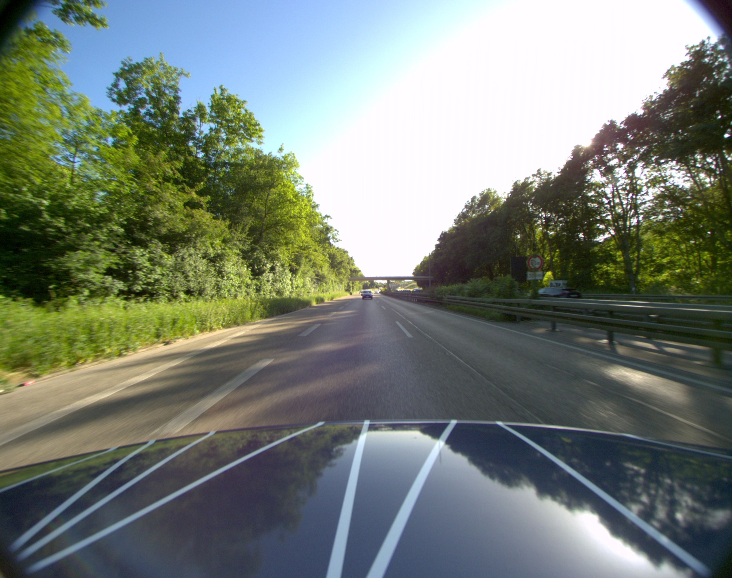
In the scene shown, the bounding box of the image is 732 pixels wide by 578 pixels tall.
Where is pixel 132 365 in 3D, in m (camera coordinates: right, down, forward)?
(-5.68, 1.78, 6.21)

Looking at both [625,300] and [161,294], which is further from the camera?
[625,300]

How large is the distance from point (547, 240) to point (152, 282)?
46.3 m

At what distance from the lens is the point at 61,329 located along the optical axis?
248 inches

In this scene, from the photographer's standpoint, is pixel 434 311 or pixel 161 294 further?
pixel 434 311

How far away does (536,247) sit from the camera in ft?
126

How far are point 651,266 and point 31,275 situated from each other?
46958mm

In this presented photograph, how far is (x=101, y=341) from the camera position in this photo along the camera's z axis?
602 centimetres

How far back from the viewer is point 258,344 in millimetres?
8255

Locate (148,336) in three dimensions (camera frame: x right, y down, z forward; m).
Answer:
(-6.37, 1.31, 7.47)

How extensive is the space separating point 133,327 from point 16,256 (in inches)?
263

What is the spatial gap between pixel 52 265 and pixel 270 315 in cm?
846

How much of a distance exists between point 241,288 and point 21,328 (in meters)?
13.2

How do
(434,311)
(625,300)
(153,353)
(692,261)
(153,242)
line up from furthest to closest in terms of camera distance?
(692,261), (625,300), (434,311), (153,242), (153,353)

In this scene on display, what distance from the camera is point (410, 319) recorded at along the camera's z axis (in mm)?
13942

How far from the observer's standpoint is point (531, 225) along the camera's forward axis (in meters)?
37.0

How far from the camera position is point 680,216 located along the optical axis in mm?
23903

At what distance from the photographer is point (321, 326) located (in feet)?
38.9

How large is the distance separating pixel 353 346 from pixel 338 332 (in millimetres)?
2574

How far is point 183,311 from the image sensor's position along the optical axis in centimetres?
1078

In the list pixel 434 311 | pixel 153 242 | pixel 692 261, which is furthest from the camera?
pixel 692 261

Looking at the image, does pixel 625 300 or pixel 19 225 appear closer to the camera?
pixel 19 225

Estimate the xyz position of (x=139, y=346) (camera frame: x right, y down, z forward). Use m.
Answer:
(-6.33, 1.51, 7.13)
